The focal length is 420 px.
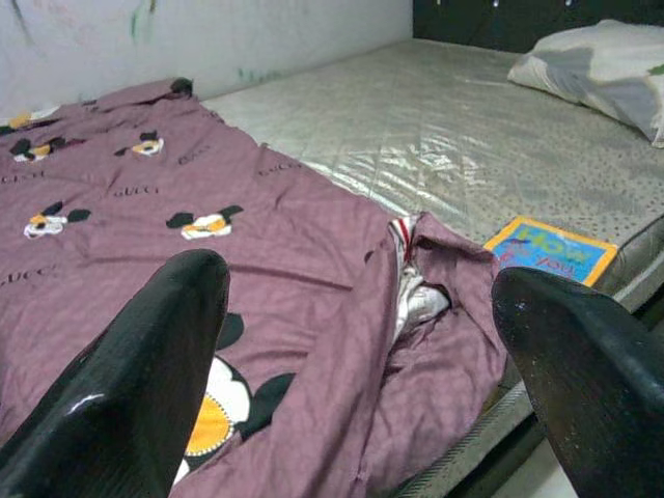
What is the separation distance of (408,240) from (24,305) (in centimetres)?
60.1

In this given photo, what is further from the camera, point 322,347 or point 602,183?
point 602,183

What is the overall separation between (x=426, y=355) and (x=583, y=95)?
38.34 inches

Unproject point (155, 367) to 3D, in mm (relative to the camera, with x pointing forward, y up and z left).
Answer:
(64, -18, 27)

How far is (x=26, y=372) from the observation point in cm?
55.1

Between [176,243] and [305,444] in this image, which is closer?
[305,444]

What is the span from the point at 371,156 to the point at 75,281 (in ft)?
2.173

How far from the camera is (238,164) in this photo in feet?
3.183

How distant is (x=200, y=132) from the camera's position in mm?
1142

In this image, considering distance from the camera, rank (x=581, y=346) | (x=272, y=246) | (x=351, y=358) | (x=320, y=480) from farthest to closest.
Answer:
(x=272, y=246), (x=351, y=358), (x=320, y=480), (x=581, y=346)

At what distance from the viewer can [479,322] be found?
475 mm

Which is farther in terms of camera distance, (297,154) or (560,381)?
(297,154)

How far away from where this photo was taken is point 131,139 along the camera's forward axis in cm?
114.1

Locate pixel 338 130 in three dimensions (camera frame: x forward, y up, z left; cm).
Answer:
(115.2, 32.1, -1.1)

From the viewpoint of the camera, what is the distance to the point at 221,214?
81.2 centimetres

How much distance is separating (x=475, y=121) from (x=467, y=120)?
0.021 meters

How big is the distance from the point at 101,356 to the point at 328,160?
3.183 ft

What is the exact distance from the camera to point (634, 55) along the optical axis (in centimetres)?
97.9

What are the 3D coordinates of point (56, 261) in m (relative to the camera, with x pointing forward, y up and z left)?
(0.748, -0.026, 0.495)

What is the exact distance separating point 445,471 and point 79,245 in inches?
28.48

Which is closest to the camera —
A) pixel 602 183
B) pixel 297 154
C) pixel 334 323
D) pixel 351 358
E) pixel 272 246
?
pixel 351 358

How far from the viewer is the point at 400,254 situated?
0.565 meters

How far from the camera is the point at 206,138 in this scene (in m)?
1.110
